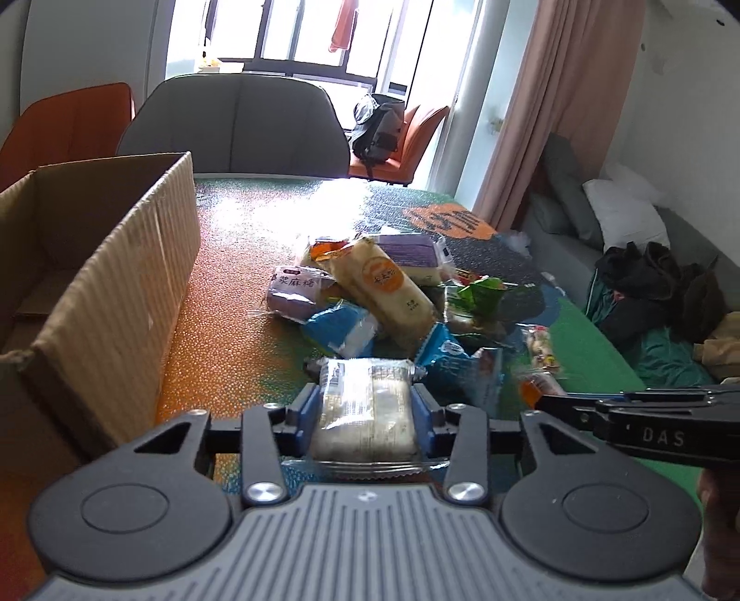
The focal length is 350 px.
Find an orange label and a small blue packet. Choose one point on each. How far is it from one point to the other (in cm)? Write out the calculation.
Orange label: pixel (381, 274), depth ≈ 24.7 cm
Small blue packet: pixel (342, 330), depth ≈ 20.8 cm
Gap across the image ≈ 4.6 cm
Depth gap = 24.7 − 20.8 = 3.9 cm
Distance = √(gap across the image² + depth gap²) = √(4.6² + 3.9²) = 6.0 cm
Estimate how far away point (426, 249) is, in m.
0.293
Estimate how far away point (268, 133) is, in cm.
61.9
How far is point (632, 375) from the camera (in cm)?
28.1
